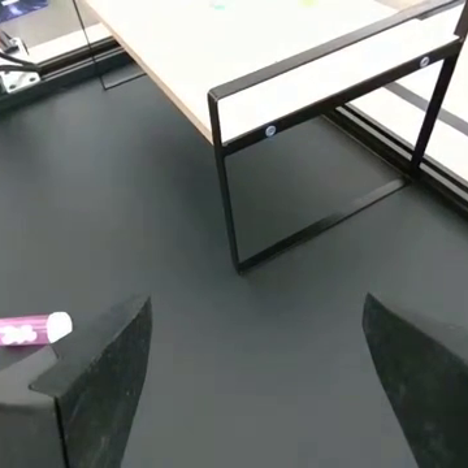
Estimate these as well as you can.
[request] In 3D, how far are the fingertips from the pink bottle? Measure in centimetres. Answer in JSON.
[reply] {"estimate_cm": 28.8}
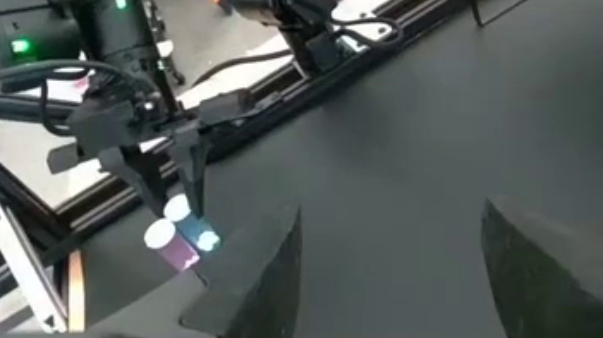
[request] In 3D, how far are the fingertips from the bottle near (x=194, y=229)? Measure in centimetres. Answer in JSON.
[reply] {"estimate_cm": 42.1}
